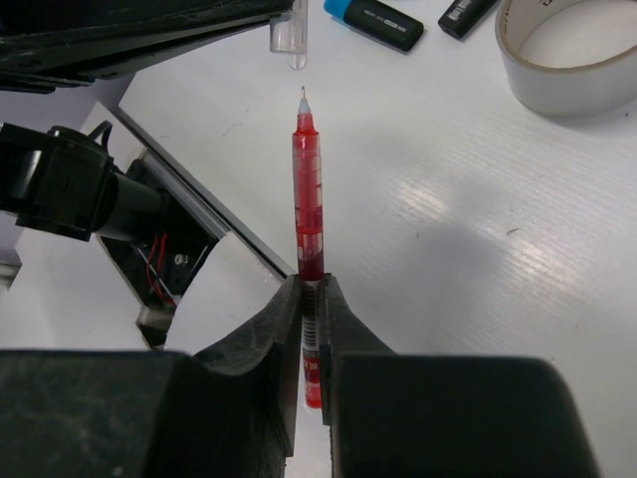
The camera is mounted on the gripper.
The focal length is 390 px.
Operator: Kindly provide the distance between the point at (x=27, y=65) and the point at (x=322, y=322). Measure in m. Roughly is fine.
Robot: 0.10 m
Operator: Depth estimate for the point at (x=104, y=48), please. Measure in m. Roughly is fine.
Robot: 0.10 m
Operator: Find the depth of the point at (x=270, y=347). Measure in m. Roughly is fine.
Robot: 0.08 m
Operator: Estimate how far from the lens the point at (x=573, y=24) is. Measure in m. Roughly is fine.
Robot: 0.24 m
